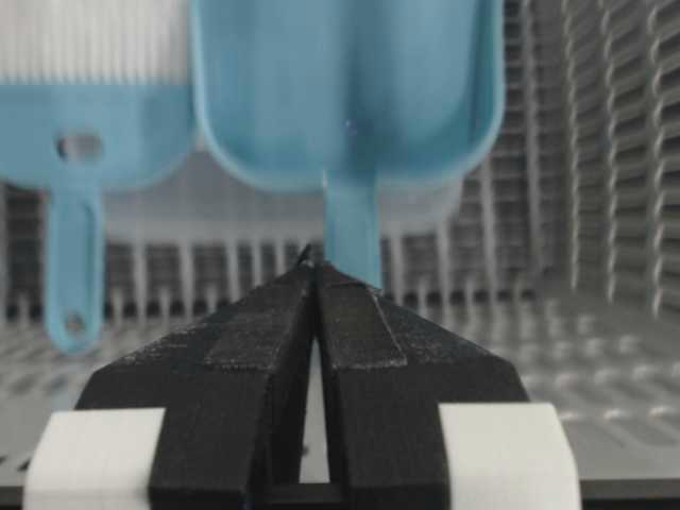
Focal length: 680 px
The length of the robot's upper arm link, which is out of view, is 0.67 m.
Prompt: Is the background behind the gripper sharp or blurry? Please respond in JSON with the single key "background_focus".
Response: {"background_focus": "blurry"}

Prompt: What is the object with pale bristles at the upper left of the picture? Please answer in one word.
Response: Brush

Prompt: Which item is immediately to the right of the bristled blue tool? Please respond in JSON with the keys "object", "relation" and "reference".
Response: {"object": "blue dustpan", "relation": "next to", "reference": "bristled blue tool"}

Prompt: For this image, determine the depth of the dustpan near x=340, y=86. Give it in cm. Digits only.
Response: 34.4

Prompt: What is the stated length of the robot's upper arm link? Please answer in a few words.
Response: 0.67 m

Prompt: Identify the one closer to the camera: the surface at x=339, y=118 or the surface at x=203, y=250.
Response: surface at x=339, y=118

